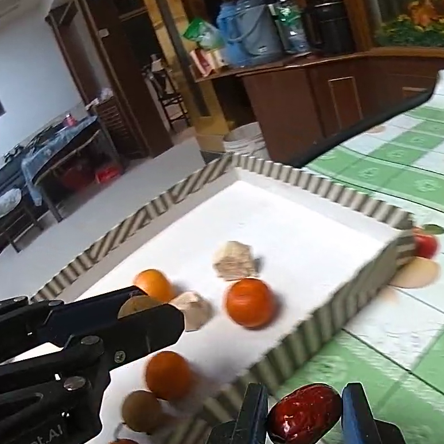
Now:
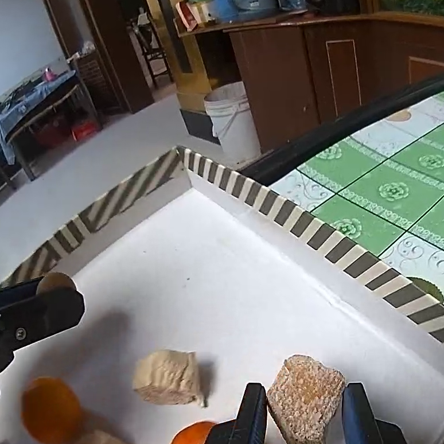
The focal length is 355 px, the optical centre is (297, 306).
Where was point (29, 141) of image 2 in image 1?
[54, 184]
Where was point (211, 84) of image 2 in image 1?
[229, 125]
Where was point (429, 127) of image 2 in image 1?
[397, 134]
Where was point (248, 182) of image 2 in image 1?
[276, 165]
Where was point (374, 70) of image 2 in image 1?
[374, 103]
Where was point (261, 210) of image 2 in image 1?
[284, 181]
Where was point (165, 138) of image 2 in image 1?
hidden
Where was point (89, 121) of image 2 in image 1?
[111, 165]
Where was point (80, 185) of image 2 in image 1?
[108, 224]
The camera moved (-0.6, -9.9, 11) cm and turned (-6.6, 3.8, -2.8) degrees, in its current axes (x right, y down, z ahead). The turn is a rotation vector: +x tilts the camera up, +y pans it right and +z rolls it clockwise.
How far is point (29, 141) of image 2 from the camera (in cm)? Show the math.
Same point in image 1: (54, 184)
Lens distortion: too large to triangulate
Depth by eye ≈ 249.7 cm
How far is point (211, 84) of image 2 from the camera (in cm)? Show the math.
Same point in image 1: (229, 125)
Lens distortion: too large to triangulate
Depth by eye ≈ 162.2 cm
